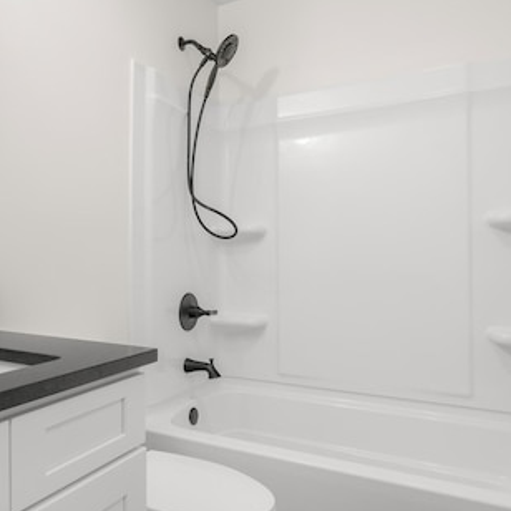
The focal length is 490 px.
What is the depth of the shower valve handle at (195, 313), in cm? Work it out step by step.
Opposite edges: (184, 293), (215, 315)
Actual size ≈ 17.5 cm
Size in the image = √((215 − 184)² + (315 − 293)²) = 38 px
Distance from the camera = focal length × actual size ÷ size in the image = 490 × 17.5 ÷ 38 = 225.7 cm
